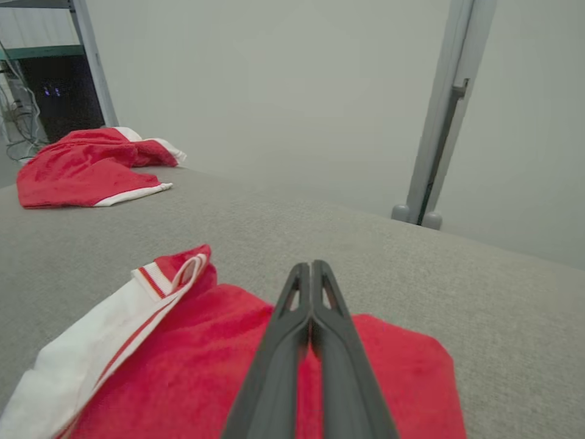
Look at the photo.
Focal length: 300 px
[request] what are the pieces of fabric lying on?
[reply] they're lying on a grey, speckled surface.
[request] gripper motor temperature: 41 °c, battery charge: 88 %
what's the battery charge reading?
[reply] the battery charge is 88 %.
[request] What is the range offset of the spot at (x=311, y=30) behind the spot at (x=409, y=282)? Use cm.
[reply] Around 39.9 centimetres.
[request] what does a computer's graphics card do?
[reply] it handles the work of drawing images and video for the screen.
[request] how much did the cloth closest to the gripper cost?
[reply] can't tell from a photo.
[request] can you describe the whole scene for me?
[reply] a dark two-fingered gripper points out over a grey surface with two crumpled red and white pieces of fabric, one up close and one farther back on the left. behind them are pale panels with a metal post, and some cables near a dark area at the far left.
